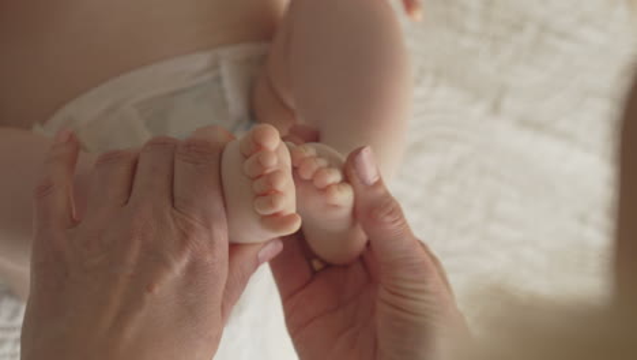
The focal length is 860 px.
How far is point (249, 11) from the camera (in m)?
0.539
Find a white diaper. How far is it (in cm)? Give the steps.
Location: (165, 98)
Opposite edges: (37, 131), (260, 66)
Apparent span = √((260 - 37)² + (131 - 66)²) = 232 px
Actual span ≈ 14.0 cm
Depth = focal length · actual span / apparent span = 860 · 14.0 / 232 = 51.9 cm
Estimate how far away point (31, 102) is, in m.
0.497
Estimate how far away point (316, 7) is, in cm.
50.3
